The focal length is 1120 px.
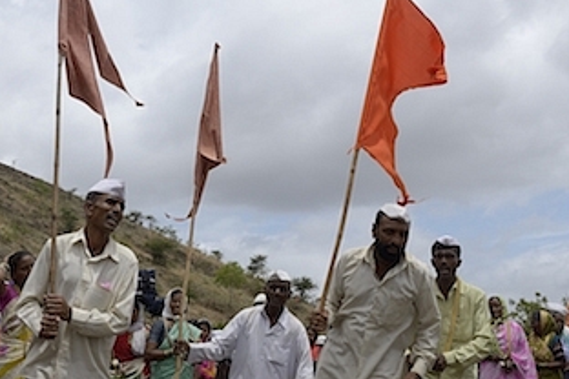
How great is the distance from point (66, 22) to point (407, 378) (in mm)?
3454

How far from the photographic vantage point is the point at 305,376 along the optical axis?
428 inches

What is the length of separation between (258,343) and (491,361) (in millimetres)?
4303

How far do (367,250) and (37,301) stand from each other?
2.39 m

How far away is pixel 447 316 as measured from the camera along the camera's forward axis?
9584 millimetres

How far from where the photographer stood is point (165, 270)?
6201cm

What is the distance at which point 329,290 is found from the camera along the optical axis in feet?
25.9

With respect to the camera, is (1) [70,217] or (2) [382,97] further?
(1) [70,217]

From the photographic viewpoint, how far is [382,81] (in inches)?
340

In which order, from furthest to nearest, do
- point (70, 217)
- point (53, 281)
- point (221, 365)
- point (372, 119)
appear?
point (70, 217)
point (221, 365)
point (372, 119)
point (53, 281)

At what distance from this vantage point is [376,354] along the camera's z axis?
7.56 m

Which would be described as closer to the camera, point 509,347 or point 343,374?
point 343,374

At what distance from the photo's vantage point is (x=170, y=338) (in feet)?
38.4

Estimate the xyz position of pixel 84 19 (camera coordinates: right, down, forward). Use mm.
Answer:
(-1472, -1257, 8191)

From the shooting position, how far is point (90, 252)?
7029mm

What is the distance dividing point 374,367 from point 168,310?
211 inches

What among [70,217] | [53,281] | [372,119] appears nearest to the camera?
[53,281]

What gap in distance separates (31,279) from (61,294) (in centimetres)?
22

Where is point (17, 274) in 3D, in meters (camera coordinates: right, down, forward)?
(-2.31, 0.73, 9.62)

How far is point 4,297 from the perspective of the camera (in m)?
9.89

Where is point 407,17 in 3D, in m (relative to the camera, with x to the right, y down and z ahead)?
(0.95, -1.33, 8.67)

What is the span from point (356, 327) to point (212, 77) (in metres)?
4.21
